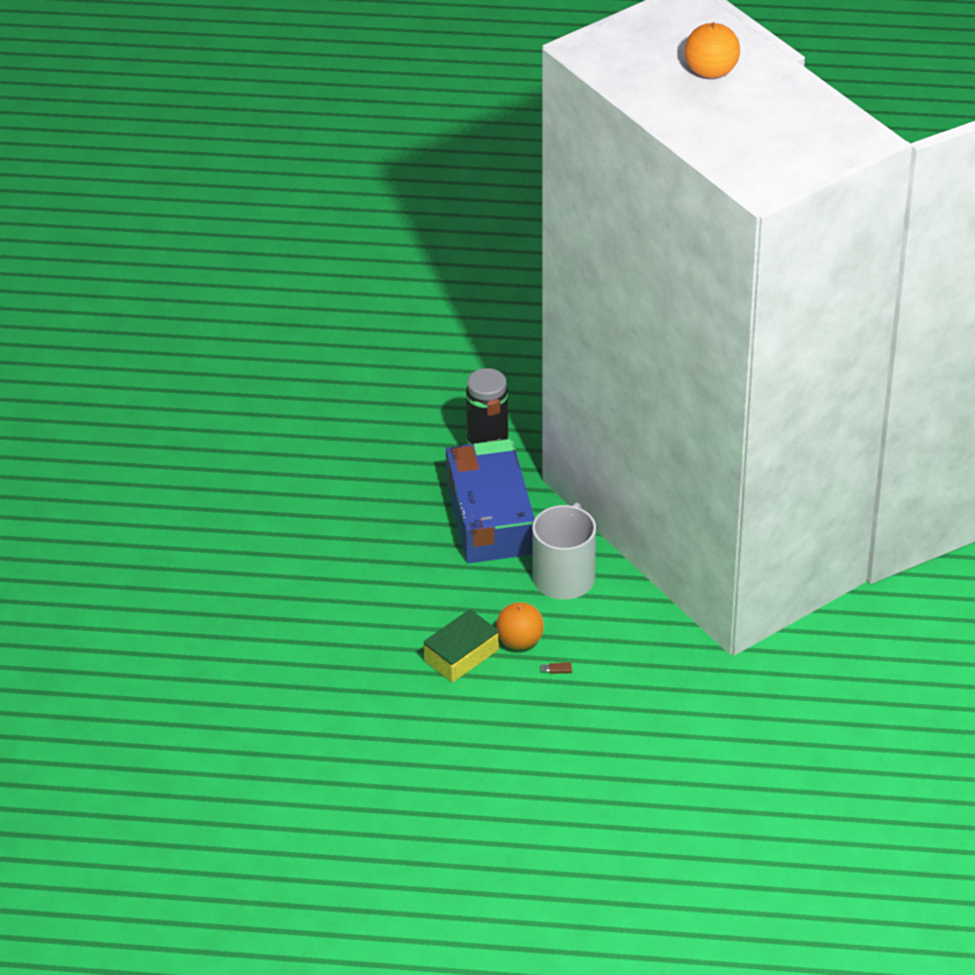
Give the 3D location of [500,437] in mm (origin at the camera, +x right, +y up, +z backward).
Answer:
(19, 72, -4393)

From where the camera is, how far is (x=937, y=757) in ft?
13.20

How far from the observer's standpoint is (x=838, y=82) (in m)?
5.11

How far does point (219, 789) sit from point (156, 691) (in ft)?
0.65

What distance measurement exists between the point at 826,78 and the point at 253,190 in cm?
99.0

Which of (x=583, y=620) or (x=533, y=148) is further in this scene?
(x=533, y=148)

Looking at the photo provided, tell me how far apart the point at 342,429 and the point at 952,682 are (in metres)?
0.99

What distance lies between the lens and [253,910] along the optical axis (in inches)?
151.63

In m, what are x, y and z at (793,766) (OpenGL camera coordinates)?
(0.403, -0.368, -4.013)

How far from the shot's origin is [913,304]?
3.91 metres

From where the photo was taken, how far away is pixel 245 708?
4.10 meters

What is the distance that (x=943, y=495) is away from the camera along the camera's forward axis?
13.792ft

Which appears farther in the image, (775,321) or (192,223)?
(192,223)

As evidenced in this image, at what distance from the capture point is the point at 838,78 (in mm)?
5115

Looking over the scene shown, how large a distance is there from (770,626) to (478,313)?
797mm

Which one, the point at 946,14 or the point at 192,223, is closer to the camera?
the point at 192,223

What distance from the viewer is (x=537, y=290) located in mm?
4725
